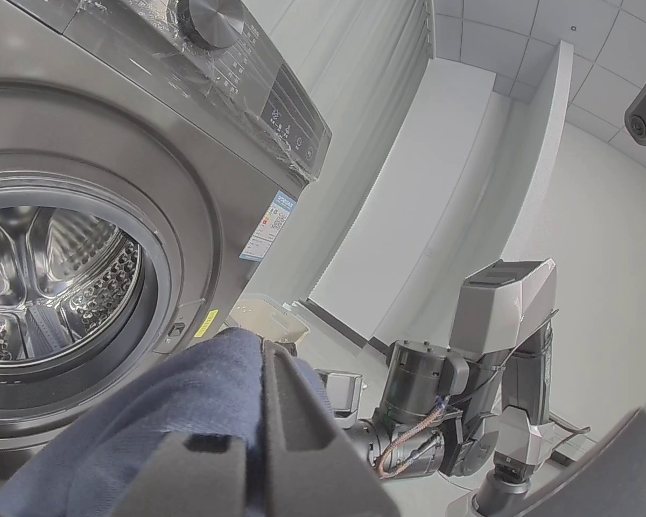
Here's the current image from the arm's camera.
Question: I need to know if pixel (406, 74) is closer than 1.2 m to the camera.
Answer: No.

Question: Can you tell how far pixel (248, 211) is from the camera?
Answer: 0.342 m.

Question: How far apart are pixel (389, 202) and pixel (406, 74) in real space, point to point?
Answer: 1.126 m.

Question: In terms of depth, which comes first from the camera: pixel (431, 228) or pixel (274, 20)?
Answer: Pixel (274, 20).

